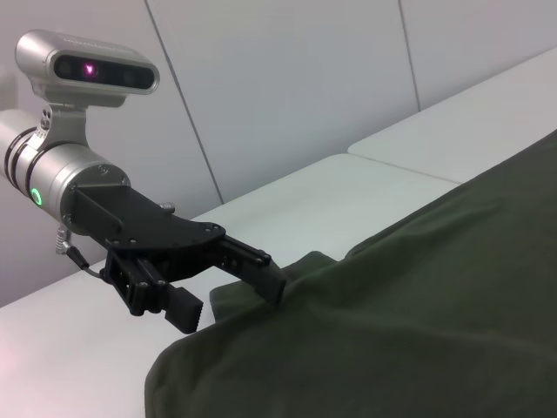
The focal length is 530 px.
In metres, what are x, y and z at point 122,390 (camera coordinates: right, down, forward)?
(-0.140, 0.155, 0.459)

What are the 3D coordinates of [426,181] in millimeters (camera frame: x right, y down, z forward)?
(177, -37, 660)

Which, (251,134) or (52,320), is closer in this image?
(52,320)

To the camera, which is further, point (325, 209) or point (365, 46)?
point (365, 46)

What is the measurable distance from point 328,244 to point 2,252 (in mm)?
447

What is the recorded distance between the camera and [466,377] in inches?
14.31

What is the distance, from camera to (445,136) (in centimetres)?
77.1

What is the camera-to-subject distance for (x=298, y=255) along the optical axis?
1.935ft

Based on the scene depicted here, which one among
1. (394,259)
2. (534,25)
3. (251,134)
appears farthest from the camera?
(534,25)

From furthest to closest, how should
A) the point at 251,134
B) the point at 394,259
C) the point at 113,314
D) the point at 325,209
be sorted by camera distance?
the point at 251,134 → the point at 325,209 → the point at 113,314 → the point at 394,259

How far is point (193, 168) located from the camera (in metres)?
0.80

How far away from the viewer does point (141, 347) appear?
20.17 inches

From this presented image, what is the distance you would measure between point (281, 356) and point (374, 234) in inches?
7.93

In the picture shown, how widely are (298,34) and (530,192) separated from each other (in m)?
0.42

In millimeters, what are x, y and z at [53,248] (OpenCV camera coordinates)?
(-321, 53, 741)

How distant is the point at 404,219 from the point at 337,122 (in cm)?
33.9

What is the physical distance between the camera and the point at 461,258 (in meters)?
0.49

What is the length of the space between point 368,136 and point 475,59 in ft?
0.79

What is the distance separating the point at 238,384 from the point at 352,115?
0.58 m

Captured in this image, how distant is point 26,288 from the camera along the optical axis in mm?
741

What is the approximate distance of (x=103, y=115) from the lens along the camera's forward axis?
2.351 ft

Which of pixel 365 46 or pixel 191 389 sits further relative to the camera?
pixel 365 46

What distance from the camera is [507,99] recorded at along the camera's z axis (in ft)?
2.70
